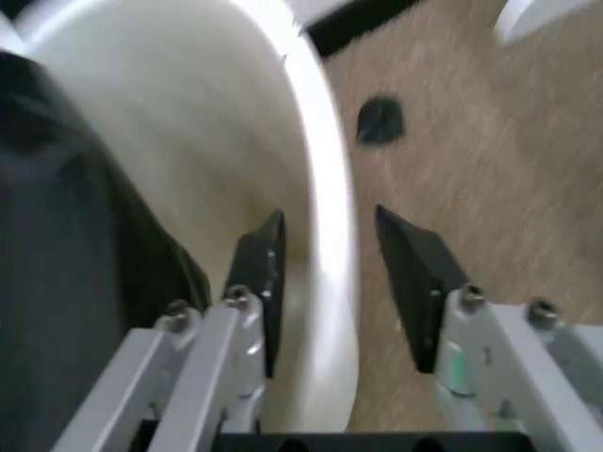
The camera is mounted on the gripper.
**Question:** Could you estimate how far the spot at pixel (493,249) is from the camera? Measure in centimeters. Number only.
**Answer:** 32.3

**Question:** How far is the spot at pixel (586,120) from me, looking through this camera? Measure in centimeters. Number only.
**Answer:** 33.3

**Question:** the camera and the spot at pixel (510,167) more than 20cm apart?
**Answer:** Yes.

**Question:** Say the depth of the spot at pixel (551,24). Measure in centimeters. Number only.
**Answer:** 37.7

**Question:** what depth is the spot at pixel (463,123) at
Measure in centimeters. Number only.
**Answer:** 37.5

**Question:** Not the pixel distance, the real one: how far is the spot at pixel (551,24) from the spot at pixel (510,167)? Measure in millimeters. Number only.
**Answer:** 162

